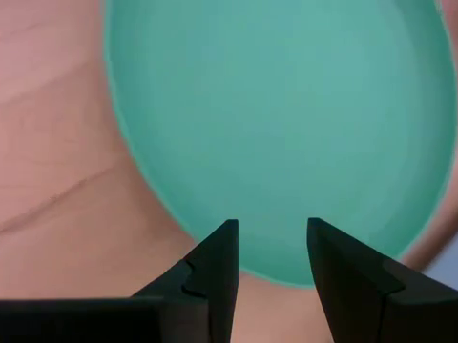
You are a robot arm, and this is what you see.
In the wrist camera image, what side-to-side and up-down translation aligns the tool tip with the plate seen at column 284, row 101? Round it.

right: 2 centimeters, then up: 3 centimeters

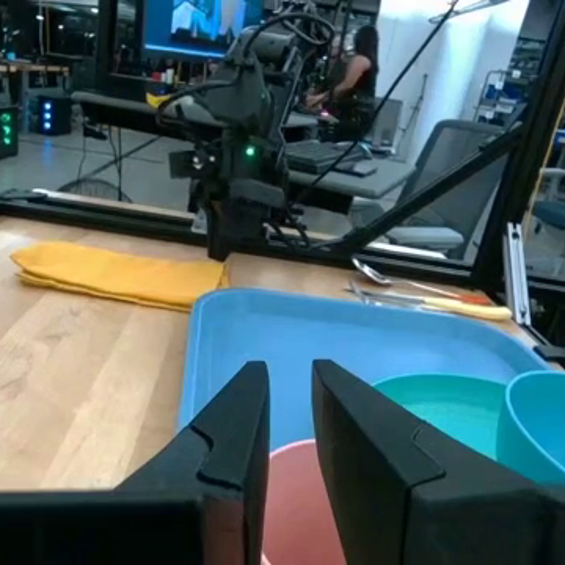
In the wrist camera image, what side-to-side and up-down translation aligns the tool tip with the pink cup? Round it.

right: 1 centimeter, then down: 8 centimeters

